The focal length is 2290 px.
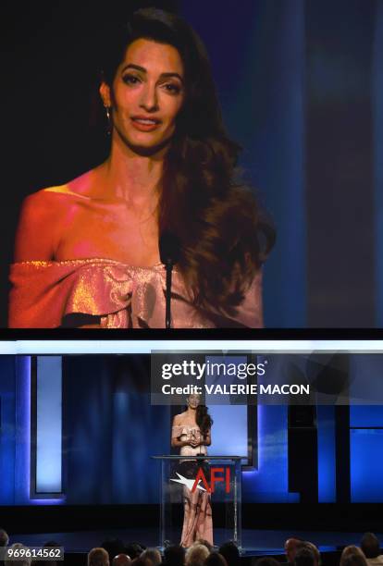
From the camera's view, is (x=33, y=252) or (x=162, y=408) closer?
(x=33, y=252)

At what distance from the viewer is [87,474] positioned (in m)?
21.0

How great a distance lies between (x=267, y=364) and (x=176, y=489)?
9.24 feet

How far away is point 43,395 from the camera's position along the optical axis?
20859mm

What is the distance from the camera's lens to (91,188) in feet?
58.4

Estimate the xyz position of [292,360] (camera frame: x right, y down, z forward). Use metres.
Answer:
(0.79, 0.60, 17.77)

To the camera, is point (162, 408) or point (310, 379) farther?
point (162, 408)

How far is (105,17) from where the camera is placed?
1781 cm

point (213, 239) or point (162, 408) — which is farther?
point (162, 408)

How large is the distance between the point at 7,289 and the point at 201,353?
5.13 feet

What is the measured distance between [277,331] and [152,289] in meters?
1.01

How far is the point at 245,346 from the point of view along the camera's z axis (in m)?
17.6

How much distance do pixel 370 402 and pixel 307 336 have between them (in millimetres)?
836

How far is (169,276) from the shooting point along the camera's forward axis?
57.6 ft

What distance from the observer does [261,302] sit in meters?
17.6

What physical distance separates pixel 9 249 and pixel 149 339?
50.3 inches

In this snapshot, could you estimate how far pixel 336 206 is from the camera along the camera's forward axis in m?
17.7

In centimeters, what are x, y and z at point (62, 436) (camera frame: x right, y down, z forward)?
(-118, 140, 2087)

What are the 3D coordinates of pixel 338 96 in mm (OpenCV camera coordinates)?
(1140, -1449, 17781)

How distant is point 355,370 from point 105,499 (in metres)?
3.81

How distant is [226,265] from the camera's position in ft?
57.9
